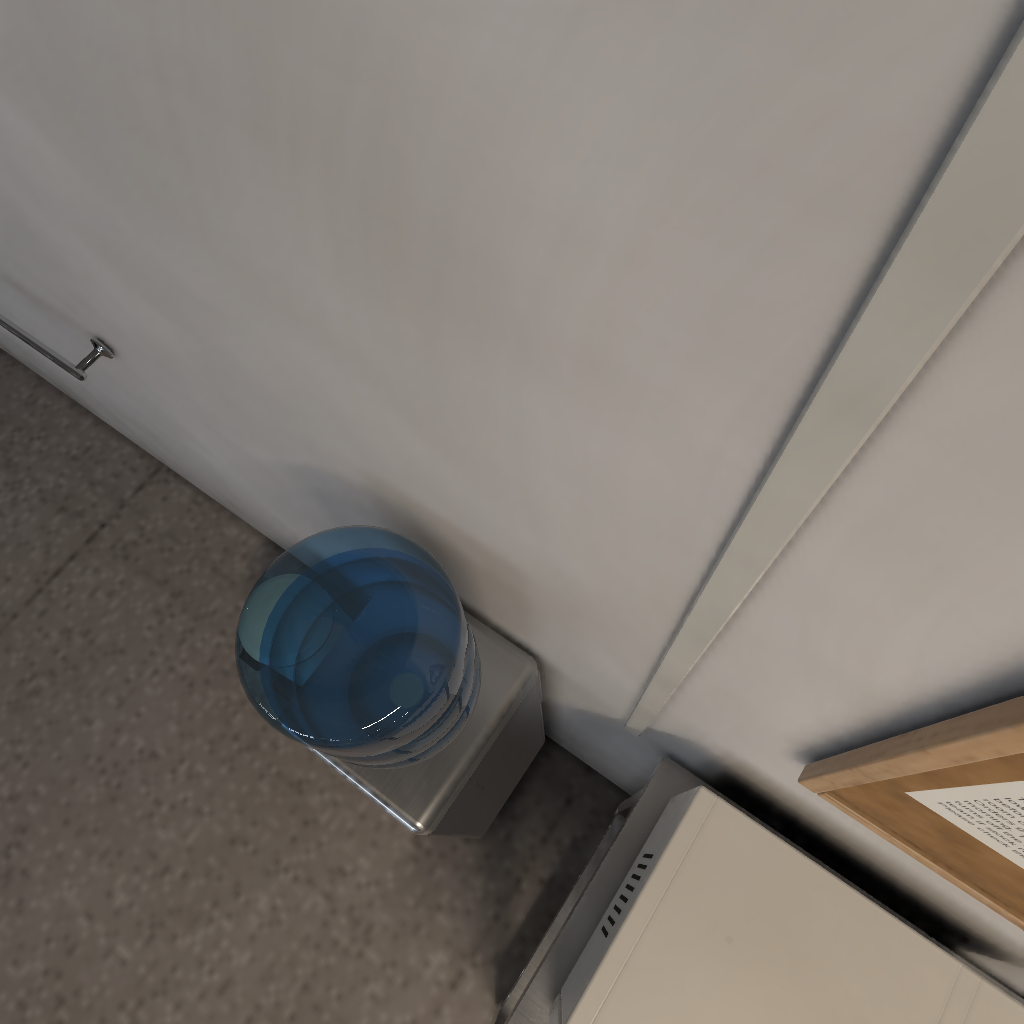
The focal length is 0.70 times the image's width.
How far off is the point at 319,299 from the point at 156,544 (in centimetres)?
212.3

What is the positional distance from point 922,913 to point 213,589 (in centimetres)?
204.6

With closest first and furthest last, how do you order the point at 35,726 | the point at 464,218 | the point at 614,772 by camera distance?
the point at 464,218 → the point at 614,772 → the point at 35,726

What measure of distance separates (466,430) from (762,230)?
36.6 cm

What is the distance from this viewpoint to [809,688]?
0.613m

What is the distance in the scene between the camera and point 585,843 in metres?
1.979

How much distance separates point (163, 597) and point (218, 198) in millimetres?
2072

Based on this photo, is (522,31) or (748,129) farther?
(522,31)

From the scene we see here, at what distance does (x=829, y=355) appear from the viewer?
1.003 ft

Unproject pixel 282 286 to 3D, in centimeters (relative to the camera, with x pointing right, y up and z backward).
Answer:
(-19.0, 18.7, -60.7)

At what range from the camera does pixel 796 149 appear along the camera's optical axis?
9.55 inches

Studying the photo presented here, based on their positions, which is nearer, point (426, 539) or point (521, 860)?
point (426, 539)

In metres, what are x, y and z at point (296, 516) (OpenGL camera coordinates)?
(-0.478, -0.010, -1.624)

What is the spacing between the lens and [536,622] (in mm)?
1030

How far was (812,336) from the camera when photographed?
0.303 meters

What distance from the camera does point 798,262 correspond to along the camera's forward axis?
278mm

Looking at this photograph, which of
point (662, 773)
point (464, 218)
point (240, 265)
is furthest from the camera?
point (662, 773)

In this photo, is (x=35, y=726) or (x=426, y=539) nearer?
(x=426, y=539)

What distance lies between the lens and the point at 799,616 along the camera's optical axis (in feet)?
1.695

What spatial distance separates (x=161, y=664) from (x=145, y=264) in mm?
1772

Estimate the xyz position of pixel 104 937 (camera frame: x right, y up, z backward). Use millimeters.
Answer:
(-1086, -1134, -1950)

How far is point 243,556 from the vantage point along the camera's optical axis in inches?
93.95

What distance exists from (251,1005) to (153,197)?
2003 millimetres
